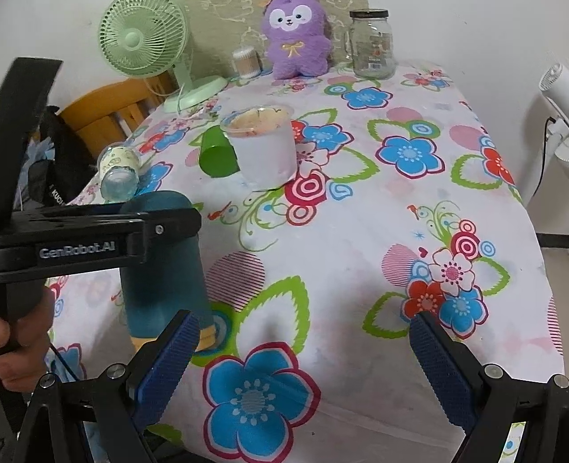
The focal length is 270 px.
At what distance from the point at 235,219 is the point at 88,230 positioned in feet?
0.621

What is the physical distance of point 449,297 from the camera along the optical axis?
0.565 ft

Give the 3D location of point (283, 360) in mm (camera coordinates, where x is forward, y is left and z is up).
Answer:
(176, 2, -89)

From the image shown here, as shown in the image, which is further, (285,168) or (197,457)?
(285,168)

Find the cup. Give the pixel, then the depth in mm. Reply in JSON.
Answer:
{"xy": [163, 266], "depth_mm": 161}

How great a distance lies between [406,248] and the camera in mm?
209

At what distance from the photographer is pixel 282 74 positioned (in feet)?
1.702

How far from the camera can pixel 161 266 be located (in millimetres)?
160

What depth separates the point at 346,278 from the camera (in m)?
0.206

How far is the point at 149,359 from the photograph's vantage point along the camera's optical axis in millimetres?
77

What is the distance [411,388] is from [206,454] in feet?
0.486

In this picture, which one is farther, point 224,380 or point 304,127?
point 304,127

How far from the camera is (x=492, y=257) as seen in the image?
18.0cm

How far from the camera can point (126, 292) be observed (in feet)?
0.529

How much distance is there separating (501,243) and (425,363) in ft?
0.562

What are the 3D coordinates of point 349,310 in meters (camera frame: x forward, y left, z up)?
(0.189, -0.047, -0.057)

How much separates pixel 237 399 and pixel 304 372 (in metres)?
0.052

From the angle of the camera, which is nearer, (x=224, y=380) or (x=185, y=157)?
(x=224, y=380)
